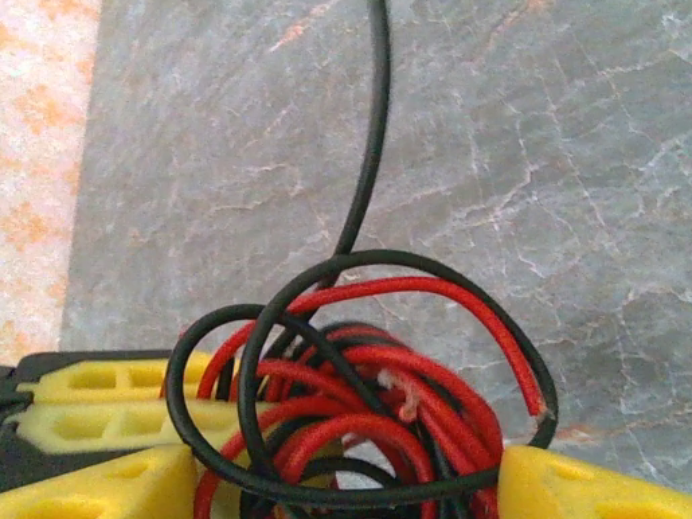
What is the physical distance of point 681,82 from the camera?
0.166 m

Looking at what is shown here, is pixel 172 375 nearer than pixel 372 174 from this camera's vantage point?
Yes

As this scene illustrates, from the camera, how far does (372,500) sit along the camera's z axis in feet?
0.293

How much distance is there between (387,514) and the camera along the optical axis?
0.348 feet

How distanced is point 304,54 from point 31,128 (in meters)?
0.473

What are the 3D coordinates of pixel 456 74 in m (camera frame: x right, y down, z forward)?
(0.048, -0.081, 0.230)

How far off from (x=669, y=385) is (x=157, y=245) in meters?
0.369

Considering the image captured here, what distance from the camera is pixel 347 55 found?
28.5 centimetres

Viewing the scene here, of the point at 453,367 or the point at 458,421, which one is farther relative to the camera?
the point at 453,367

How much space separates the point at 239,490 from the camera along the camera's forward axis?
101 mm

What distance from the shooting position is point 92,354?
13.5 centimetres

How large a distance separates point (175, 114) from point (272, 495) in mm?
396

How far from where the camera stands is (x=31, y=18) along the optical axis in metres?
0.629

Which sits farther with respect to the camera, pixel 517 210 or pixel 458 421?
pixel 517 210

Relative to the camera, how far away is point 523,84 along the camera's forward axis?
206 millimetres

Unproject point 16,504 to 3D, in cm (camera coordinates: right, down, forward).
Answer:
(-4.3, 3.2, 6.8)

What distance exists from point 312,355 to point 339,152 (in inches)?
7.18

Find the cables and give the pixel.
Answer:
(358, 398)
